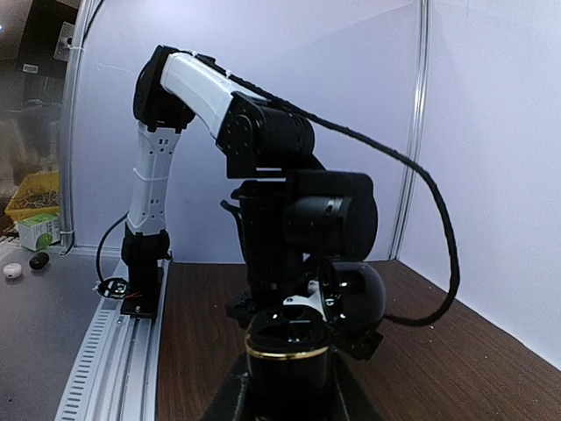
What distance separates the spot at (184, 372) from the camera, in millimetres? Close to 365 mm.
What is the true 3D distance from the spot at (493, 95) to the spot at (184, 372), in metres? The distance is about 0.900 m.
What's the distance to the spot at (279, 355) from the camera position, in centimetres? I'd estimate 6.2 cm.
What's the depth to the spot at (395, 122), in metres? Maybe 0.871 m.
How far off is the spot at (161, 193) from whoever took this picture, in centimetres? It's roughly 46.9 cm from the lens.
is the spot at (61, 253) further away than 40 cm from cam yes
